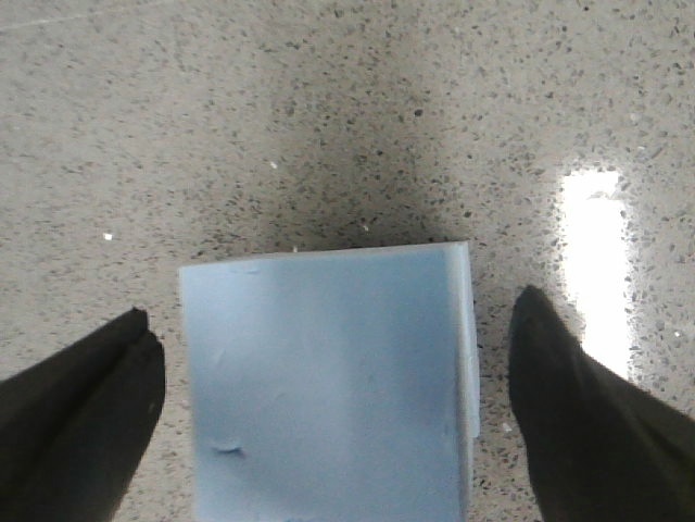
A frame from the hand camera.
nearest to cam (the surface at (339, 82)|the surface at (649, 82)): surface at (649, 82)
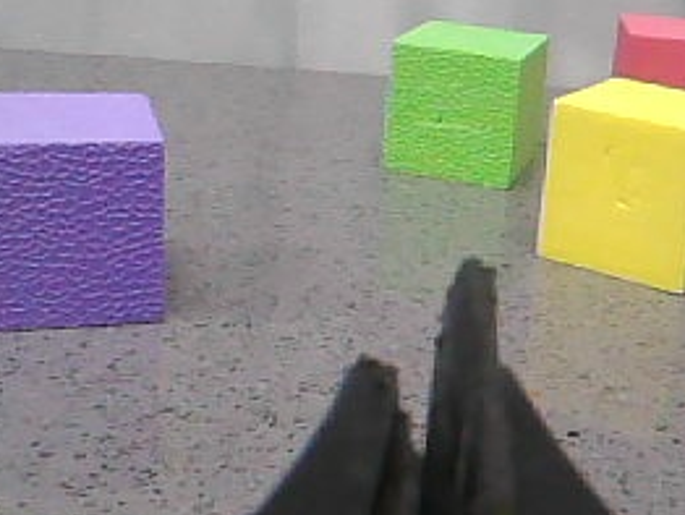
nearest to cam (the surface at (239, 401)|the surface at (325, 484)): surface at (325, 484)
